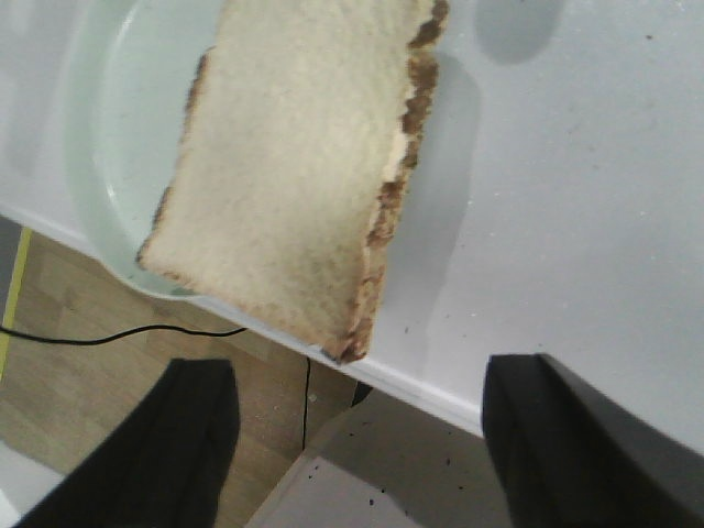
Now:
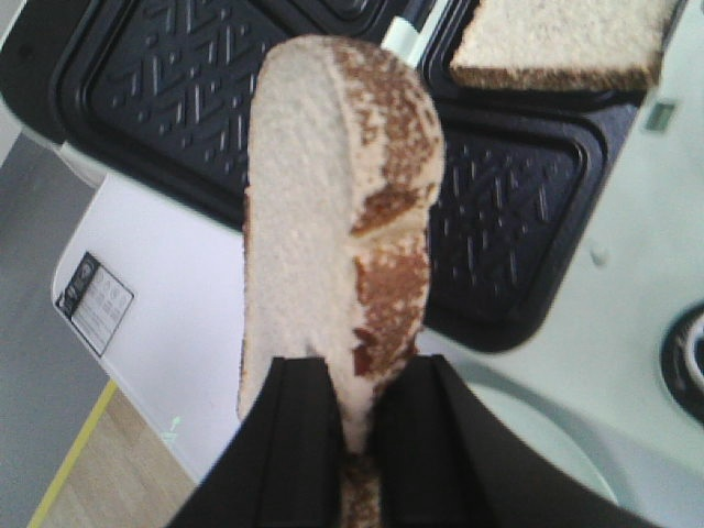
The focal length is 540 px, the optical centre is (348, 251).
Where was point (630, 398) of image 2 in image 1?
out of view
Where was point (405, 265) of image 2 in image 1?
moved
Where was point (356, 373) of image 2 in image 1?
moved
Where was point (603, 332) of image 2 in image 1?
out of view
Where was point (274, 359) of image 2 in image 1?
on the gripper
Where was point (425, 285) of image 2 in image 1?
moved
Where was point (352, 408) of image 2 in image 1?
moved
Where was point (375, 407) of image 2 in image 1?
moved
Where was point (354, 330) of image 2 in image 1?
moved
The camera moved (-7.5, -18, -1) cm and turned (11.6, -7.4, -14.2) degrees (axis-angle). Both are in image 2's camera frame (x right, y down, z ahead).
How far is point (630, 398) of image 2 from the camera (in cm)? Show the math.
In image 1: out of view, so can't triangulate
Depth ≈ 21.8 cm
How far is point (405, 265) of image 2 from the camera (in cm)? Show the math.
In image 1: it moved, so can't triangulate
Depth ≈ 9.3 cm
